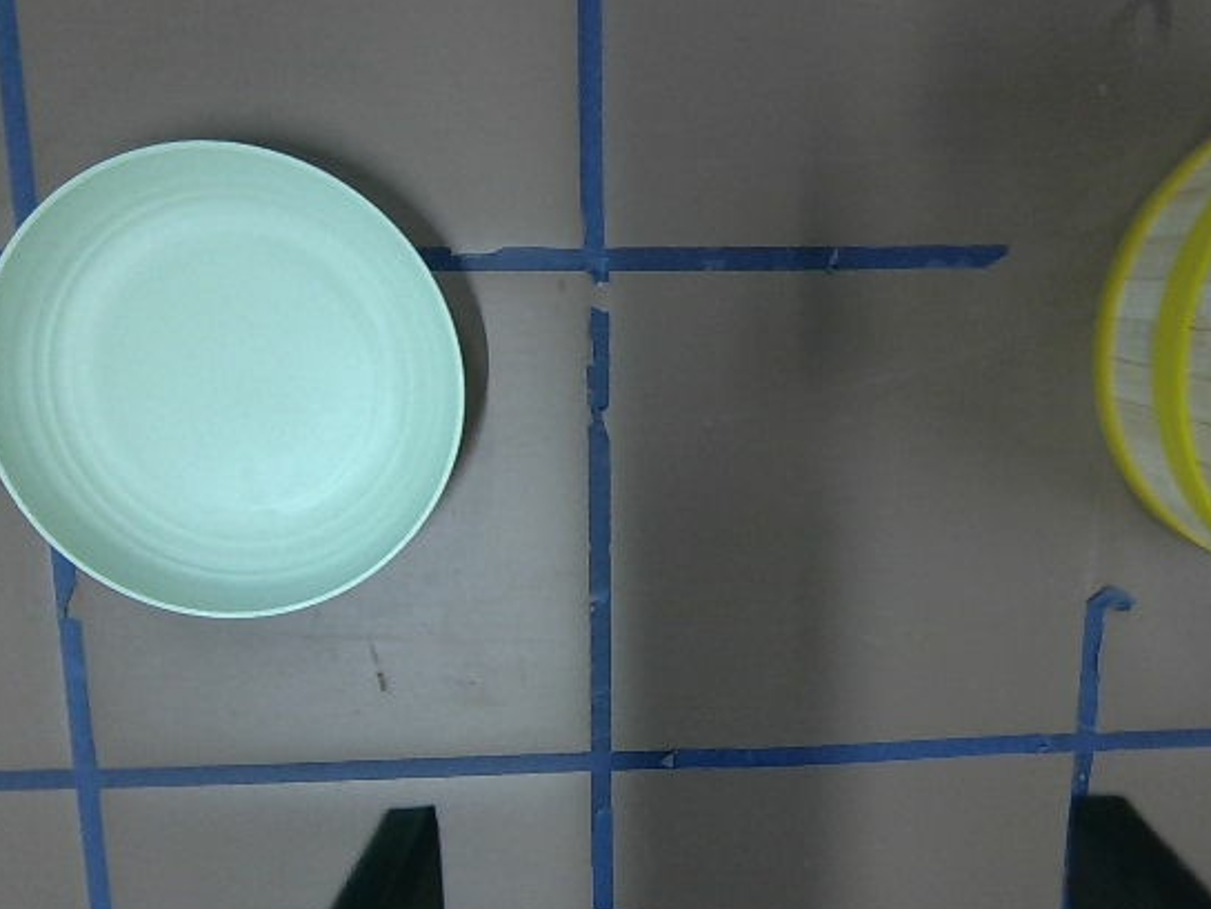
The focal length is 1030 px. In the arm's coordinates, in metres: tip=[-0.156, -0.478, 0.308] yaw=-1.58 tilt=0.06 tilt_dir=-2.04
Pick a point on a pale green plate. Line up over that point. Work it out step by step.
Pale green plate: pixel (221, 378)
Where the gripper would land: (661, 489)
Error right in the picture ≈ -0.192 m
Error up in the picture ≈ 0.056 m
Picture right, in the arm's axes = (cos(yaw), sin(yaw)) = (cos(-1.58), sin(-1.58)) = (-0.009, -1.000)
Picture up, in the arm's axes = (-sin(yaw), cos(yaw)) = (1.000, -0.009)
Move = error right * picture right + error up * picture up = -0.192 * (-0.009, -1.000) + 0.056 * (1.000, -0.009) = (0.058, 0.191) m
New position = tip + move = (-0.156, -0.478) + (0.058, 0.191) = (-0.098, -0.287) m
Length of the move = sqrt(0.058^2 + 0.191^2) = 0.200 m
Lined up already (within 0.02 m)? 0.200 >= 0.02, so no
